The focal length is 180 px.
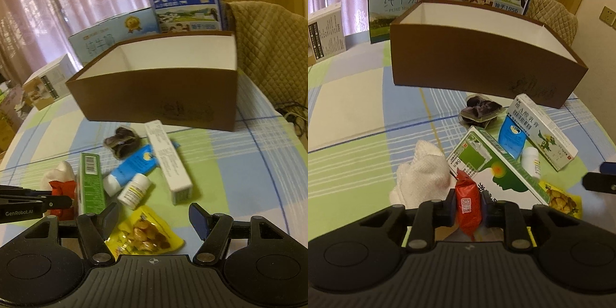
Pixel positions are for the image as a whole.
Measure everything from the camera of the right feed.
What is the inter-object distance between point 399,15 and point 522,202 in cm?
50.0

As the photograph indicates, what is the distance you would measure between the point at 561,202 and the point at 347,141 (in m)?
0.311

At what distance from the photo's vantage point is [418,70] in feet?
0.868

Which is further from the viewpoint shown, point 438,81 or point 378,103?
point 438,81

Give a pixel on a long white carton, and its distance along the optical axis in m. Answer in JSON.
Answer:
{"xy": [543, 131], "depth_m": 0.238}

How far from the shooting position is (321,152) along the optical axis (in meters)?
0.202

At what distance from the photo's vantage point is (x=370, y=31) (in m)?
0.332

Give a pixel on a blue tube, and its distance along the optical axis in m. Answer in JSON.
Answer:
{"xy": [510, 139], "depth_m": 0.252}

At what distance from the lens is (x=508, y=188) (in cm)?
17.0

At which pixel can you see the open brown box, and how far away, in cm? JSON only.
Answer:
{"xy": [482, 64], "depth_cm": 25.5}

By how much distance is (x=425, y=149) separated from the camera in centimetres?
17.9

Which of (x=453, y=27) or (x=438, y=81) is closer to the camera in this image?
(x=453, y=27)

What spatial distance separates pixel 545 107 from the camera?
12.92 inches

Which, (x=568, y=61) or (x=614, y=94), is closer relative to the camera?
(x=568, y=61)

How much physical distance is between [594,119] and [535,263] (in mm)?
445

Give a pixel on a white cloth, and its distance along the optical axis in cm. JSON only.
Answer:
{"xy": [422, 173], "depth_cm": 15.7}

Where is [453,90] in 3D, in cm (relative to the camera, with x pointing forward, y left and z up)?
(30.5, 1.6, 11.5)

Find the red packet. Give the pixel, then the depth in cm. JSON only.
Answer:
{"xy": [468, 205], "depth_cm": 13.3}

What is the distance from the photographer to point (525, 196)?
0.530ft

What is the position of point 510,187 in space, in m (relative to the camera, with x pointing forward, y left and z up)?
(0.169, -0.048, -0.034)

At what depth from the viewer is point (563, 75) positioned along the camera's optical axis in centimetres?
25.8

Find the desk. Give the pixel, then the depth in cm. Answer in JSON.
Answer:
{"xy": [352, 123], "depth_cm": 23.7}

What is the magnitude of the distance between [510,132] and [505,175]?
0.110 meters
